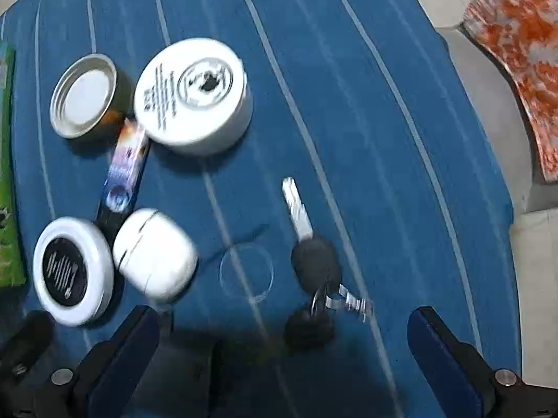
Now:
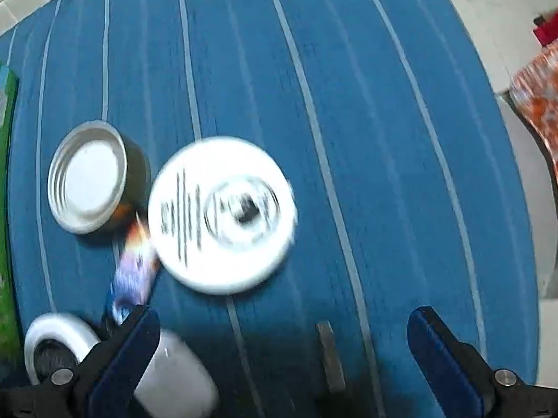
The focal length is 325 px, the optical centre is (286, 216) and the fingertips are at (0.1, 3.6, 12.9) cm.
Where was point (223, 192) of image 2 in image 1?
[191, 74]
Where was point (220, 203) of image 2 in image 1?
[189, 81]
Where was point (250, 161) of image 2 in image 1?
[210, 49]
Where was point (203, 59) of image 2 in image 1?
[171, 1]
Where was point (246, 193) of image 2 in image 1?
[208, 71]
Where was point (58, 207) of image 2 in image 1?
[59, 125]
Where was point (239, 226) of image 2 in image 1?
[204, 93]
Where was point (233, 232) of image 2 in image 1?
[199, 97]
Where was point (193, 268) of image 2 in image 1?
[170, 131]
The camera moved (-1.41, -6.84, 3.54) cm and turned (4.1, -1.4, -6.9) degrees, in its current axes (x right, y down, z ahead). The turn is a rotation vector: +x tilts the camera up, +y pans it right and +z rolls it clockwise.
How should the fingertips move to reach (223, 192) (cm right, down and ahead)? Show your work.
In image 1: (191, 74)
Lens distortion: too large to triangulate
Estimated depth ≈ 16.2 cm
Right of the camera = (x − centre x) × depth / focal length = (223 − 286) × 16.2 / 325 = -3.1 cm
Down from the camera = (y − centre y) × depth / focal length = (192 − 216) × 16.2 / 325 = -1.2 cm
Offset = (right, down, depth) − fingertips = (-3.1, -1.2, 16.2) − (0.1, 3.6, 12.9) = (-3.2, -4.8, 3.3) cm
Would closing now pinch that exact spot? no
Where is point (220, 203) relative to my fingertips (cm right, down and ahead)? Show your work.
In image 1: (189, 81)
Lens distortion: too large to triangulate
Estimated depth ≈ 16.1 cm
Right of the camera = (x − centre x) × depth / focal length = (220 − 286) × 16.1 / 325 = -3.3 cm
Down from the camera = (y − centre y) × depth / focal length = (203 − 216) × 16.1 / 325 = -0.6 cm
Offset = (right, down, depth) − fingertips = (-3.3, -0.6, 16.1) − (0.1, 3.6, 12.9) = (-3.4, -4.2, 3.2) cm
Would closing now pinch that exact spot? no
